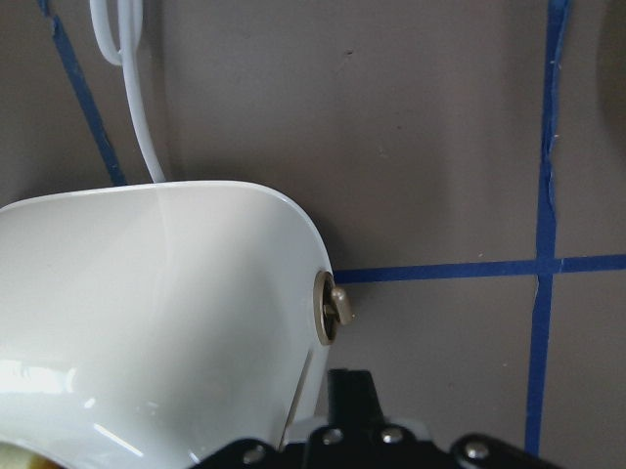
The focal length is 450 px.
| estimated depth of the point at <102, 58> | 241 mm |
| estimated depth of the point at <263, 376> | 171 mm |
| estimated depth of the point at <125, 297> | 166 mm |
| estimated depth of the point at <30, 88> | 259 mm |
